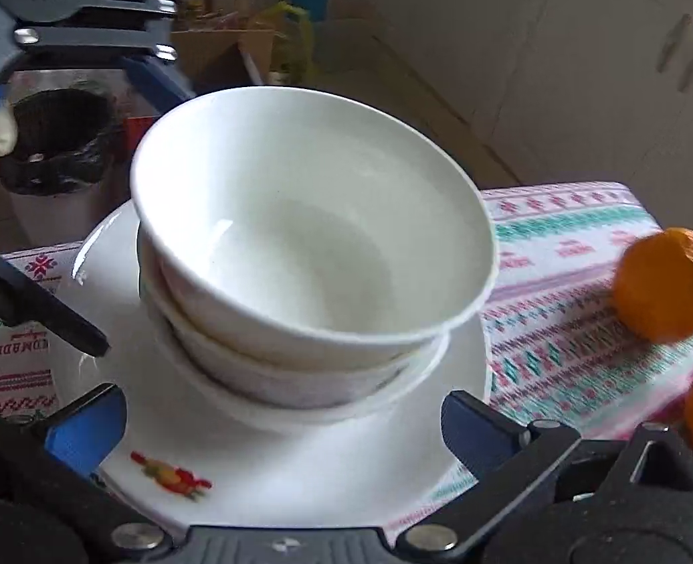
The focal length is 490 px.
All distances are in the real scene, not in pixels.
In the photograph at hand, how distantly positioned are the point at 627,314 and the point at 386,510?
230 millimetres

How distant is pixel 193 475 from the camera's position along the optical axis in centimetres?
16.6

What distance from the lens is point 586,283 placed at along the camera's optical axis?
32.7cm

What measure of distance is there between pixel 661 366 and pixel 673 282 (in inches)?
2.64

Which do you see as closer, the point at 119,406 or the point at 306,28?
the point at 119,406

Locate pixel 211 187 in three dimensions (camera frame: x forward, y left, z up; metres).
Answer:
(0.153, 0.042, 0.030)

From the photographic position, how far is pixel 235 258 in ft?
0.506

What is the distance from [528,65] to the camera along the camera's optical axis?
3.534 feet

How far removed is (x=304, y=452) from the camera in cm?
19.3

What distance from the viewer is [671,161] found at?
2.666 feet

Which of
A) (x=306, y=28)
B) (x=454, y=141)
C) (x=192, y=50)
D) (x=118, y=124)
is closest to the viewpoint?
(x=118, y=124)

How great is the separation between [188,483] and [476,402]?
0.105 m

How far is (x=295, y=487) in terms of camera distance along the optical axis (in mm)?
178

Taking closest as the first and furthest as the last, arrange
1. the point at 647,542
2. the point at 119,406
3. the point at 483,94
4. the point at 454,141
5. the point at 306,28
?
the point at 647,542 < the point at 119,406 < the point at 306,28 < the point at 483,94 < the point at 454,141

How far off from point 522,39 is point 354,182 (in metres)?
1.134

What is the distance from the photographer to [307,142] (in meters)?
0.174

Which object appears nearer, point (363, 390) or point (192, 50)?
point (363, 390)

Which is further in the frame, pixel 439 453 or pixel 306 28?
pixel 306 28

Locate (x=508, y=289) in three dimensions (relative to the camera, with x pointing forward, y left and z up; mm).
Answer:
(303, -102, -5)

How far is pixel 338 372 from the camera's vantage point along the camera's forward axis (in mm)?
124

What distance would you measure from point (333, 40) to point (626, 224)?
4.422 ft

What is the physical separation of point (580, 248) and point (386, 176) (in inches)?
9.53

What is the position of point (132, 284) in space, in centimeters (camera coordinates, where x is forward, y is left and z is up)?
(21.0, 9.6, -0.1)
